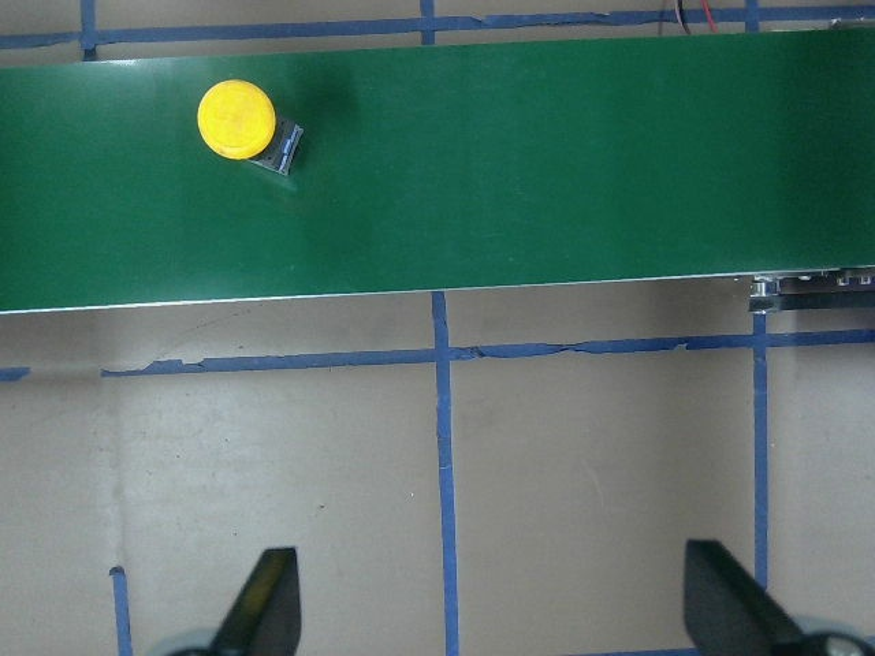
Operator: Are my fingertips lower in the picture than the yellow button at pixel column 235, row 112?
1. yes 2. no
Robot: 1. yes
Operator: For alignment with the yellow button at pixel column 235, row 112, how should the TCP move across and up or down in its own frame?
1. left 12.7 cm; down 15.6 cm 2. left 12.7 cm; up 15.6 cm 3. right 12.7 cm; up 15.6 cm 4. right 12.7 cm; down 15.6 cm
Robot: 2. left 12.7 cm; up 15.6 cm
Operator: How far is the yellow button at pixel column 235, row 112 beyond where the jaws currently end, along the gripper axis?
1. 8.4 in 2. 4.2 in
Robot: 1. 8.4 in
